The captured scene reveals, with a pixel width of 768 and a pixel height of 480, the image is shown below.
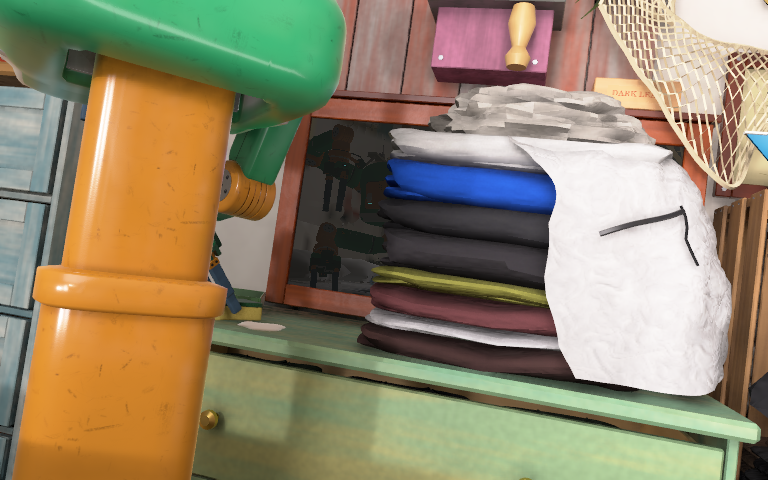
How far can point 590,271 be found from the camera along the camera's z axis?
78.8 cm

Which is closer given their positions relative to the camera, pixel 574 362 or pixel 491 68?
pixel 574 362

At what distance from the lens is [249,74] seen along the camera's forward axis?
48.6 centimetres

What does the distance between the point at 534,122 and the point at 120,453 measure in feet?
2.263

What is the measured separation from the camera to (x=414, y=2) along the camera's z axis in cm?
138.0

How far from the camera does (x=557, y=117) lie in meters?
0.889

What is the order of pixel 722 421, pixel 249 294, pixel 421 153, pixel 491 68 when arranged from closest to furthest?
pixel 722 421 < pixel 421 153 < pixel 491 68 < pixel 249 294

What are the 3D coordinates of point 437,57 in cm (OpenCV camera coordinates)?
(11.4, -38.8, 125.2)

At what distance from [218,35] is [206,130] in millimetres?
100

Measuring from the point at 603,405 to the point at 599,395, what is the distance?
1.5cm

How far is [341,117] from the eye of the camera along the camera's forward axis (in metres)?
1.290

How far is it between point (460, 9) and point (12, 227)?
97.2 cm

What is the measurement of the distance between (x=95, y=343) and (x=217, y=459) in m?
0.502

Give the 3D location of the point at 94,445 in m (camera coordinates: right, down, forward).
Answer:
(-0.235, 0.167, 0.479)

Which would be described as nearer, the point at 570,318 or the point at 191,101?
the point at 191,101

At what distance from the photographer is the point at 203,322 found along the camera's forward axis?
52.8 cm

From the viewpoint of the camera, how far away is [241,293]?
52.94 inches

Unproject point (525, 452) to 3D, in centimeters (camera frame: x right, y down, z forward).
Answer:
(19.4, 29.1, 80.6)

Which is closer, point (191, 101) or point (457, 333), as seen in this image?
point (191, 101)

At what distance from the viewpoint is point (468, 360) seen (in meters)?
0.854

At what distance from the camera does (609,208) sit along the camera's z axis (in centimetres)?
78.1

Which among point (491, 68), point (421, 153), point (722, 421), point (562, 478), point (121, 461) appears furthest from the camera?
point (491, 68)

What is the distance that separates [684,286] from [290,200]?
2.681 ft
